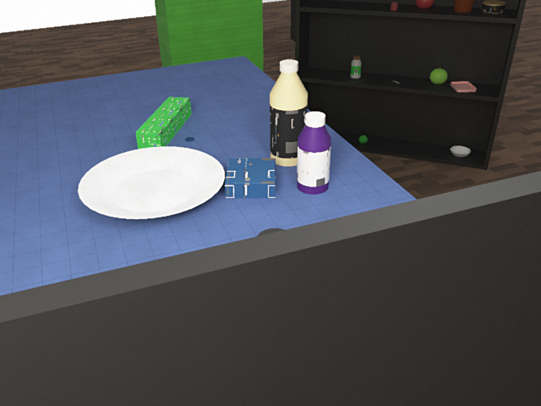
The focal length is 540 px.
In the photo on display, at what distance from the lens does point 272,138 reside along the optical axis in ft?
3.106

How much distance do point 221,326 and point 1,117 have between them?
1079mm

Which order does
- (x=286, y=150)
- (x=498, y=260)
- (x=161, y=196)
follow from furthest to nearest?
(x=286, y=150) > (x=161, y=196) > (x=498, y=260)

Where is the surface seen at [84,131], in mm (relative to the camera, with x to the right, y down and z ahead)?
(-386, -148, 1098)

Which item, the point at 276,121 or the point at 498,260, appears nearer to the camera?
the point at 498,260

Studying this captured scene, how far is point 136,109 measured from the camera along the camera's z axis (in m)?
1.195

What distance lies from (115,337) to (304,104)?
0.697m

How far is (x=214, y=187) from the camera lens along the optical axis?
859mm

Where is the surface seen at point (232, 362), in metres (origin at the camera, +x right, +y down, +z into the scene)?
(-0.022, 0.092, 0.311)

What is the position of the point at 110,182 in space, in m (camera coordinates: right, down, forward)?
(-0.271, -0.035, 0.900)

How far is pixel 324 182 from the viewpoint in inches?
34.25

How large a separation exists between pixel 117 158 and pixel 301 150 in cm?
33.4

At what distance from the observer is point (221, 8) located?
204.2 centimetres

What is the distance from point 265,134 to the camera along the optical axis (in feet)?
3.525

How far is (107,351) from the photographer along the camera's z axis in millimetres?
273

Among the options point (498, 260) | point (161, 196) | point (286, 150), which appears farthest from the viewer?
point (286, 150)

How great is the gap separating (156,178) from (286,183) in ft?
0.730

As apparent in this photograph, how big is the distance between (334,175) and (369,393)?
580mm

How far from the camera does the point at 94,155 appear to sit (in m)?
1.005

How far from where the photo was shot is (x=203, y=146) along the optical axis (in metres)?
1.030

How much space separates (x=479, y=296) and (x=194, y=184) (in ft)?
1.973
